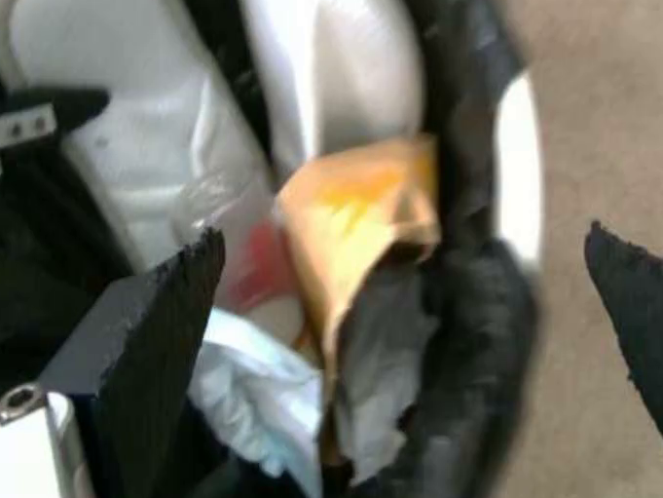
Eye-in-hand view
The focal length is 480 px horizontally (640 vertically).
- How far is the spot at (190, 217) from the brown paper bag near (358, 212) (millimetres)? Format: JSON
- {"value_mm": 133}
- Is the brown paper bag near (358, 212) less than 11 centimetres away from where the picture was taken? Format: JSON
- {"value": false}
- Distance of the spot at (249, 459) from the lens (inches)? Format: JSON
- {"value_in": 11.3}
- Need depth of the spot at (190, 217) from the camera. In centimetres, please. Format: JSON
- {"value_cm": 31.2}
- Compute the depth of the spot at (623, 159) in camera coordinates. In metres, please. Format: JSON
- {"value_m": 0.499}
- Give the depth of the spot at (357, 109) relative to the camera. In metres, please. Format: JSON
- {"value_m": 0.262}
